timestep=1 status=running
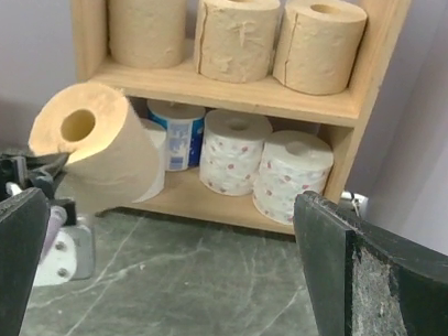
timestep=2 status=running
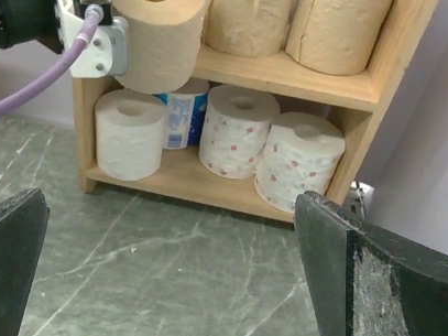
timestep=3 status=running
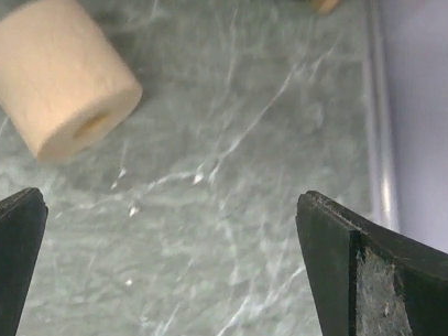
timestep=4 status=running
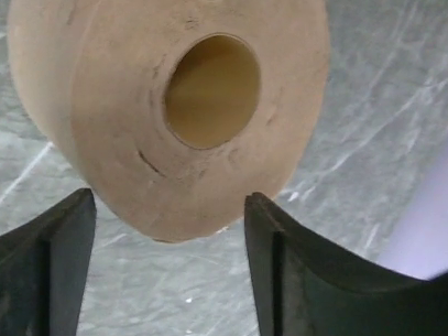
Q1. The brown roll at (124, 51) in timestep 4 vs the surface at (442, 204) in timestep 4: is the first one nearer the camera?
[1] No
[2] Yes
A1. 2

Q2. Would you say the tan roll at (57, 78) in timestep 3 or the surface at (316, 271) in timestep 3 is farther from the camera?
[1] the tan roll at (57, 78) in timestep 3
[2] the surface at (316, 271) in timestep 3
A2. 1

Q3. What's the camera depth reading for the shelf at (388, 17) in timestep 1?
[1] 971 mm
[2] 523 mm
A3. 2

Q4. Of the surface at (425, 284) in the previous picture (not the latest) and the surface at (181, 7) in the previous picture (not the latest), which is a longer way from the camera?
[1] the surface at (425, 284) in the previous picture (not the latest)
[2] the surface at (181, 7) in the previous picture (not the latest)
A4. 2

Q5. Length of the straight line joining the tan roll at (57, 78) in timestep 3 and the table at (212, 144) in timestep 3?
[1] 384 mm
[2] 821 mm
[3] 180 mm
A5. 3

